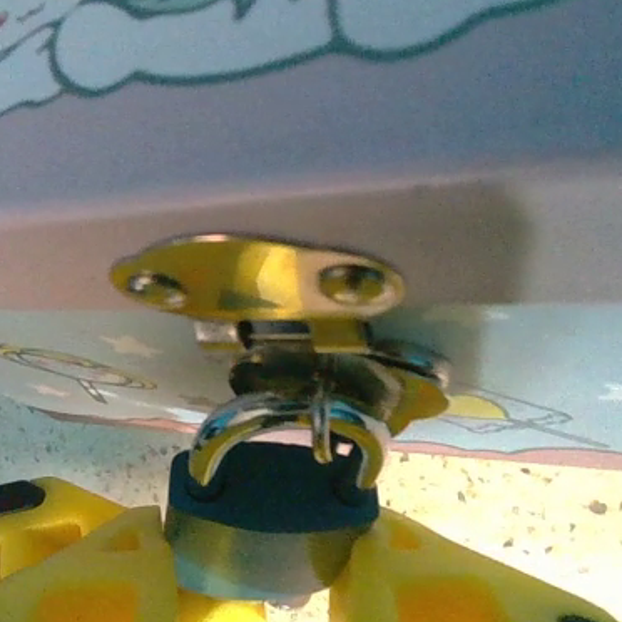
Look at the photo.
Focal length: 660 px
- The tiny dark-blue metal padlock located at [268, 509]: how do the jaws need to move on all three axes to get there? Measure in mm. Just the number. Use signs: + is right and up and forward.
= (0, 17, -10)
